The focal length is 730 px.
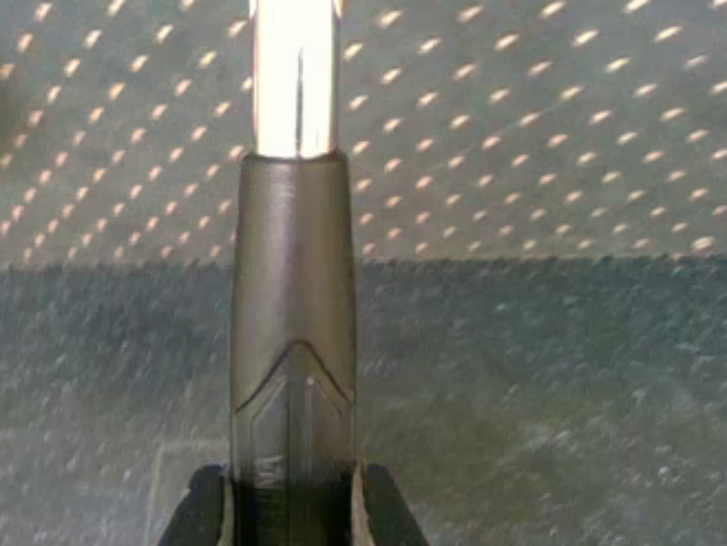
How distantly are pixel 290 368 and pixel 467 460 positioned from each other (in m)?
0.260

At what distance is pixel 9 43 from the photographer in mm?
243

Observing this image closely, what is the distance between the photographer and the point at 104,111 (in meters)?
0.276

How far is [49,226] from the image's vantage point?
34.8cm

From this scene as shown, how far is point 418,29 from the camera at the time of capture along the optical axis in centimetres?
24.0

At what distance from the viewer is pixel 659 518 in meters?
0.316

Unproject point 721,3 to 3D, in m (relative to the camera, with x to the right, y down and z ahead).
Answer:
(0.109, -0.083, 0.232)

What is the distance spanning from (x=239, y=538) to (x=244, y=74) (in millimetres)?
201

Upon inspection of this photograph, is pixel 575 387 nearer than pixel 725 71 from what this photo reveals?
No

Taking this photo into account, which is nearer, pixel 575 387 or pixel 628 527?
pixel 628 527

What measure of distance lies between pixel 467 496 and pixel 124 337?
7.18 inches

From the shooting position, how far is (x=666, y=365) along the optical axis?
1.121 ft

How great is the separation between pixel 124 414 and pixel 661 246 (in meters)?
0.267

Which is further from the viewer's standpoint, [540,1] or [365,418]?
[365,418]

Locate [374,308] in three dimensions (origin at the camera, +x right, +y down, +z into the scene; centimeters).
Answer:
(0.4, 1.7, 36.0)

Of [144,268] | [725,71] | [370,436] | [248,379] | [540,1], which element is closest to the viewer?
[248,379]

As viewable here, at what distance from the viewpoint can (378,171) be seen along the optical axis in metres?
0.306

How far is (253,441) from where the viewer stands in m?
0.086

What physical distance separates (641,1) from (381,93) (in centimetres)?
8.9

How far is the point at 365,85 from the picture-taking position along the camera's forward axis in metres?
0.262

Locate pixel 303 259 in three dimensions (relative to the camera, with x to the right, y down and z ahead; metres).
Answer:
(-0.007, -0.002, 0.083)

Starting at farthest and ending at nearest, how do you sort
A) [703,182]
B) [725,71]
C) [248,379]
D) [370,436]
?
[370,436] → [703,182] → [725,71] → [248,379]

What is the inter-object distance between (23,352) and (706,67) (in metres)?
0.329
